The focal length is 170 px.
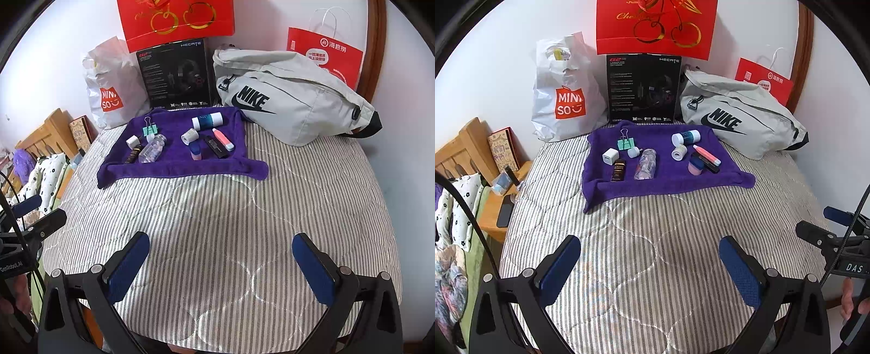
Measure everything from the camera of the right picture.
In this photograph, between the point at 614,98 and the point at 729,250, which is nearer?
the point at 729,250

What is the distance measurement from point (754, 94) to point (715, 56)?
20.7cm

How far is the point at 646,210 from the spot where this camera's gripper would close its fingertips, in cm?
18.5

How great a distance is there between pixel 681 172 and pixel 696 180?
0.059 meters

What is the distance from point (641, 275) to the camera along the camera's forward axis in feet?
0.776

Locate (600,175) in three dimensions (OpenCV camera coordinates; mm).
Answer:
(-107, -29, 348)

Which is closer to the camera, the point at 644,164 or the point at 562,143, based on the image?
the point at 644,164

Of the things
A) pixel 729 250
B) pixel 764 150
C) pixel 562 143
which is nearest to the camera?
pixel 729 250

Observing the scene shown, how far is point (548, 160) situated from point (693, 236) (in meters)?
0.409

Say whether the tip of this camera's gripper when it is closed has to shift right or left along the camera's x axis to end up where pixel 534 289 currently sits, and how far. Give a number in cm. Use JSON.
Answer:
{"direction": "left", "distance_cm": 5.3}

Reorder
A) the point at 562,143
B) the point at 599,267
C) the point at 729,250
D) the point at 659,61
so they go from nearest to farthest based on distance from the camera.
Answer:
the point at 729,250, the point at 599,267, the point at 659,61, the point at 562,143

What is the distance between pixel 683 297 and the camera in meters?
0.214

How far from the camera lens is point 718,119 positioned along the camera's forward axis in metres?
0.425

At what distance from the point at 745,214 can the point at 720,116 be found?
280mm

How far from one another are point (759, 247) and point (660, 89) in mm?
474

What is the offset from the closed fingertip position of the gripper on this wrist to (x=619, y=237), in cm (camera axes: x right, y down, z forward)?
(-5.2, 5.0, 14.7)

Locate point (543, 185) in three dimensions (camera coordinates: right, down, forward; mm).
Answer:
(-256, -9, 343)

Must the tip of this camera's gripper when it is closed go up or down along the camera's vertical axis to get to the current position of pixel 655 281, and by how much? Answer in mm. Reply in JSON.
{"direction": "down", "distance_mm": 108}

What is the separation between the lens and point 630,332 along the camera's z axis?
17.6cm

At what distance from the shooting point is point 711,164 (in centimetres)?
38.4

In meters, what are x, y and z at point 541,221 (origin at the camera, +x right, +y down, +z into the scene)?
(-0.223, 0.066, 0.287)

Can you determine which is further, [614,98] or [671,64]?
[614,98]

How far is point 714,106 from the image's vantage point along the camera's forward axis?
1.381ft

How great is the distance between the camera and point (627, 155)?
405mm

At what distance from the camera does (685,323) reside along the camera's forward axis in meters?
0.187

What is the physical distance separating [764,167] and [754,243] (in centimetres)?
27.4

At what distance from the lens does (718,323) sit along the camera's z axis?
181 millimetres
